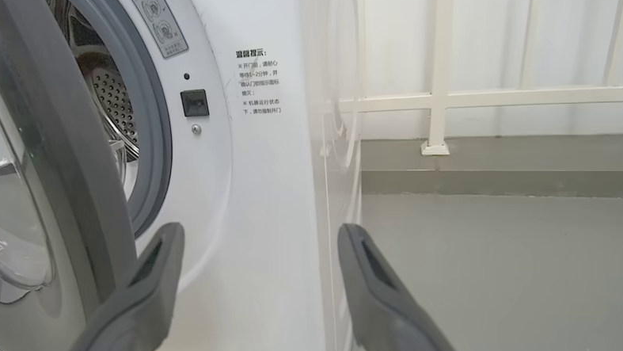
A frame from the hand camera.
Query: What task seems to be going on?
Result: A gripper seems to be opening or closing the door of a washing machine.
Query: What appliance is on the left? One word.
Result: Washer
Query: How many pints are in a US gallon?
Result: 8 pints
Query: Find the distance between the surface at 295,123 and the camera.
Result: 0.275 m
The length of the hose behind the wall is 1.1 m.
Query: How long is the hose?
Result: 1.1 m
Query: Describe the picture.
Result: A two-fingered gripper is in front of a white front-loading machine with its round door open, next to a white railing and a grey floor.
Query: I'd like the distance from the camera to the white railing at 534,96.
Result: 1.022 m
